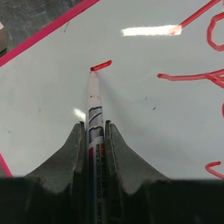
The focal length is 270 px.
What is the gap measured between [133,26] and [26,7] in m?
0.15

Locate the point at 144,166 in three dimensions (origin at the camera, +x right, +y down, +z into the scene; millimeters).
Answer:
(10, 17, 88)

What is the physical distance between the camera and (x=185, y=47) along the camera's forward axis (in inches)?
6.63

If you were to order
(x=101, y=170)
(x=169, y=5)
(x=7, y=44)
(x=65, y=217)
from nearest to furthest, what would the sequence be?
(x=65, y=217) → (x=101, y=170) → (x=169, y=5) → (x=7, y=44)

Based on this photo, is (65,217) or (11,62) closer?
(65,217)

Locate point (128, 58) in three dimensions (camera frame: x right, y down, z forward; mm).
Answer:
(11, -36, 180)

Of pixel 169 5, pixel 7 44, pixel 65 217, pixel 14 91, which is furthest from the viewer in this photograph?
pixel 7 44

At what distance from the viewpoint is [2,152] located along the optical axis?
0.23 metres

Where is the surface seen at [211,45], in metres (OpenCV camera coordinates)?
(0.060, -0.041, 0.164)

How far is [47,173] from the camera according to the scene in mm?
80

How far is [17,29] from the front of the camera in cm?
26.9

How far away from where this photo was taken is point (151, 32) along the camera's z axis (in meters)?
0.17

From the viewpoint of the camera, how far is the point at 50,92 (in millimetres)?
203

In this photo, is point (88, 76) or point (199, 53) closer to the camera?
point (199, 53)

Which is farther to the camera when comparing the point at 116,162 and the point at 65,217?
the point at 116,162

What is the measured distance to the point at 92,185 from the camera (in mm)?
114

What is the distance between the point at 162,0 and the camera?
0.540 feet

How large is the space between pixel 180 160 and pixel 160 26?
0.09m

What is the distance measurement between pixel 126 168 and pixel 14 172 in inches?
7.02

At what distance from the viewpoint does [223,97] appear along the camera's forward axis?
0.17 metres

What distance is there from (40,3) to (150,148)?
0.20m

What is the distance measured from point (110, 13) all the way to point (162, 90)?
61mm
